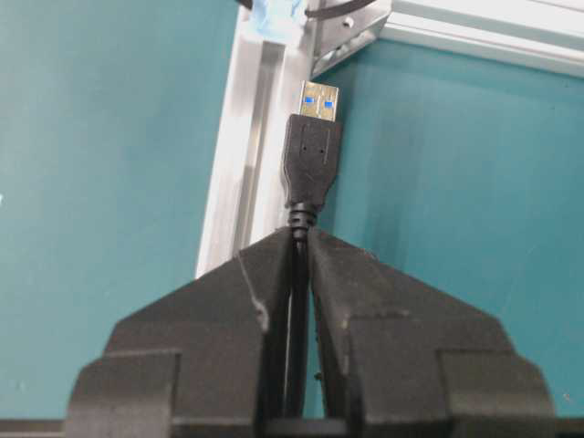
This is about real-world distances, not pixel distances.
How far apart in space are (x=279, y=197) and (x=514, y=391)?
146mm

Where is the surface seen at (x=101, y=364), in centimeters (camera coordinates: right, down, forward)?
(-2.3, 1.7, 7.2)

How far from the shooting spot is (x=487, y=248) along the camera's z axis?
0.237m

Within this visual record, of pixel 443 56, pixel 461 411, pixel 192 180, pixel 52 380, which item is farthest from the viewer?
pixel 443 56

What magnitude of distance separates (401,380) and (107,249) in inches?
6.67

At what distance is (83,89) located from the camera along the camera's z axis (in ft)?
0.768

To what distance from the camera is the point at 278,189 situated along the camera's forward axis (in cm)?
20.9

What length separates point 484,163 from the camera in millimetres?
247

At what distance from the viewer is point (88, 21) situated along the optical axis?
242 millimetres

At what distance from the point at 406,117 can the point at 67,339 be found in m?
0.159

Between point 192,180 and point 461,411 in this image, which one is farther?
point 192,180

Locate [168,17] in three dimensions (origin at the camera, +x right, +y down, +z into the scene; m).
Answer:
(-0.050, -0.087, 0.247)

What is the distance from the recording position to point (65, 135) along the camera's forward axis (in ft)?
0.749

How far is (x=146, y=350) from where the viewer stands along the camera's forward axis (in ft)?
0.242

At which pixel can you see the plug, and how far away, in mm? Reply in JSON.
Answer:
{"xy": [310, 155], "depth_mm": 163}

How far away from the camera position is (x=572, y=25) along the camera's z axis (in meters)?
0.237

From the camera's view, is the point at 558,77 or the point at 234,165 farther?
the point at 558,77

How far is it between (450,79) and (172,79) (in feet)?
0.387
